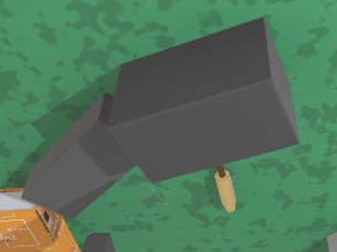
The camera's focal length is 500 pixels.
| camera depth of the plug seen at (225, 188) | 26.2 cm |
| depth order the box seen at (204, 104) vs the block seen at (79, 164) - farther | The block |
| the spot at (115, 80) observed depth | 22.4 cm |
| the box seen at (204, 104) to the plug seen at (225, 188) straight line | 9.6 cm |
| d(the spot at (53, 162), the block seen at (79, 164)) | 1.3 cm |
